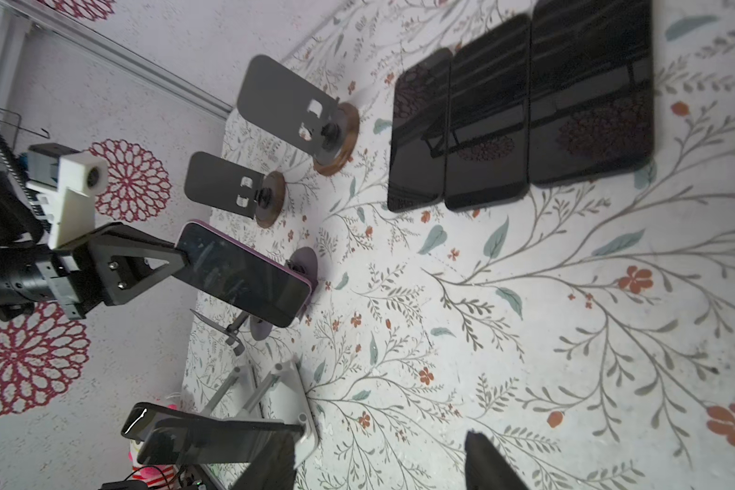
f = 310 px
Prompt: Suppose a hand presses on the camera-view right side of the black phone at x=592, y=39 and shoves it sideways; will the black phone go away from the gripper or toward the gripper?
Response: toward the gripper

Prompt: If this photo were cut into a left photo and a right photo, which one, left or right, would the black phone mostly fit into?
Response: right

